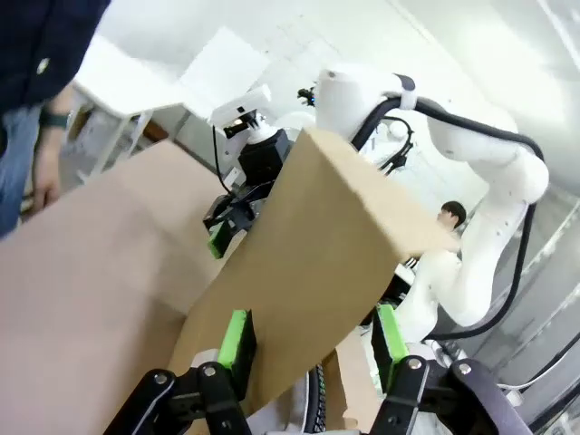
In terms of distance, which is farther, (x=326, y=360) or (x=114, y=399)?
(x=326, y=360)

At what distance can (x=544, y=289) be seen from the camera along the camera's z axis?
226.2 centimetres

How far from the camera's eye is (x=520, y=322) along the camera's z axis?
7.650ft

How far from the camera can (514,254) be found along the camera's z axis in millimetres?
2700

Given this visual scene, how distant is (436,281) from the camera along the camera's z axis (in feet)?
2.45

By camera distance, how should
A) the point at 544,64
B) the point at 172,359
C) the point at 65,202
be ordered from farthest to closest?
the point at 544,64 > the point at 65,202 > the point at 172,359

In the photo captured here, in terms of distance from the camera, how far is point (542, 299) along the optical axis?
2.23 m

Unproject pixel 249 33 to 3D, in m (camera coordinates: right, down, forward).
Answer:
(-0.367, -1.709, 2.631)

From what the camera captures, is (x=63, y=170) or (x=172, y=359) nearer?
(x=172, y=359)

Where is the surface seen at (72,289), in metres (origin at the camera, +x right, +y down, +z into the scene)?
(-0.225, 0.069, 0.285)

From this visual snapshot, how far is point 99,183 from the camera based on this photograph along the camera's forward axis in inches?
17.35

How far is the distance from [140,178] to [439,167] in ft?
10.86

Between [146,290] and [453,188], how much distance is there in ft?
11.78

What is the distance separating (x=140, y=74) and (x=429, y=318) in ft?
3.95

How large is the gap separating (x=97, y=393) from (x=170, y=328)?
0.425 ft

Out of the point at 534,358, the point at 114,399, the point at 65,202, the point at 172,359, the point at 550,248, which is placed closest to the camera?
the point at 114,399

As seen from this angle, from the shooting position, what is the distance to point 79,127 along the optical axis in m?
1.68

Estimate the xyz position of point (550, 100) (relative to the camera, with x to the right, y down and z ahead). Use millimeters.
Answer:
(2042, -961, 1868)

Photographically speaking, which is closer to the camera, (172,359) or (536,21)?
(172,359)

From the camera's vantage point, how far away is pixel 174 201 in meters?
0.56

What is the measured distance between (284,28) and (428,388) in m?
3.10

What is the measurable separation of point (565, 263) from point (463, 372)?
3180 millimetres

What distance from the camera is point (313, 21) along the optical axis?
8.493ft
